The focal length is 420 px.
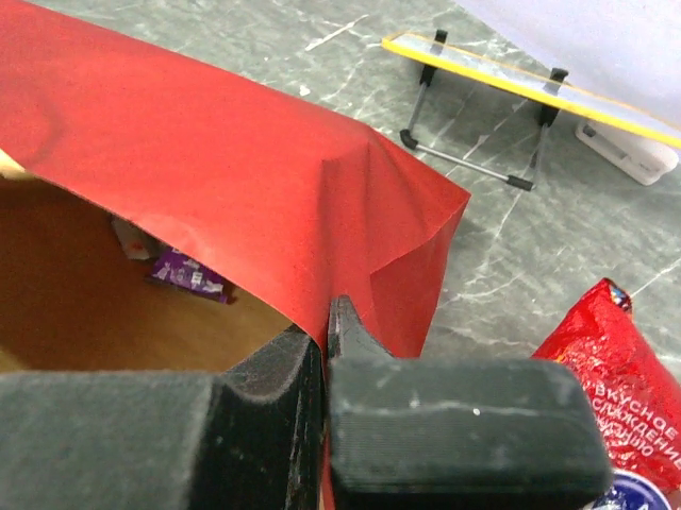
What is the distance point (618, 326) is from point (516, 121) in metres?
0.28

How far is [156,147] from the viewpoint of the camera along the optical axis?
0.458 ft

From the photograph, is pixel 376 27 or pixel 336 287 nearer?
pixel 336 287

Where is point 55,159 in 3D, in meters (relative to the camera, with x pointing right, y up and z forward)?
(-0.090, 0.028, 0.127)

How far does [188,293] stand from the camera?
0.33 m

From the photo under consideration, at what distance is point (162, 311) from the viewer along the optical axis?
0.32 meters

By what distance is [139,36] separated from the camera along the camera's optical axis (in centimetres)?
46.7

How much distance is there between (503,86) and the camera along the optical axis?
0.31m

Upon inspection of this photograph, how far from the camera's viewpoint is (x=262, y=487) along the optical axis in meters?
0.05

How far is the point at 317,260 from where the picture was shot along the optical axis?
127 mm

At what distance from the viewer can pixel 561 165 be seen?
0.47 metres

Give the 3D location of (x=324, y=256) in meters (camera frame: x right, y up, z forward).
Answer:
(-0.008, -0.001, 0.133)

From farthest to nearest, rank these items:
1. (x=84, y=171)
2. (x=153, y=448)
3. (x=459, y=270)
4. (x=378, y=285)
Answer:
(x=459, y=270)
(x=378, y=285)
(x=84, y=171)
(x=153, y=448)

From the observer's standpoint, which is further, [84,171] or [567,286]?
[567,286]

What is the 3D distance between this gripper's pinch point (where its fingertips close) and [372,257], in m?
0.03

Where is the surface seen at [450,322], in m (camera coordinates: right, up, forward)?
(0.092, -0.064, 0.378)

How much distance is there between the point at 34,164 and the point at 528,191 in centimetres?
43.4

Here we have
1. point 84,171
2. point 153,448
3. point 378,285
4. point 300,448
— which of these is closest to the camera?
point 153,448

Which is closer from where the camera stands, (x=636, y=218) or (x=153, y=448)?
(x=153, y=448)

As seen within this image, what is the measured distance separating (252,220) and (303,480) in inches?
2.96

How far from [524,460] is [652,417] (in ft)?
1.02

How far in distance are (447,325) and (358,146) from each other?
235 millimetres

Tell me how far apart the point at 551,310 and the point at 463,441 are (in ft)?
1.35

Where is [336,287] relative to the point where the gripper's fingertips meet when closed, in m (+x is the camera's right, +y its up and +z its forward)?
(-0.001, 0.005, -0.010)

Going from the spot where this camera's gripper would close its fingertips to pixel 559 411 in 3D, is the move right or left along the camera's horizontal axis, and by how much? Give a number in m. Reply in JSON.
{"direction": "right", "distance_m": 0.019}

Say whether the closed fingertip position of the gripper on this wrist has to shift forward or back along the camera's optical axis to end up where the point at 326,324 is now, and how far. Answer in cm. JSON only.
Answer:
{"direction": "back", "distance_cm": 3.6}

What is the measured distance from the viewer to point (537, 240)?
42.6 centimetres
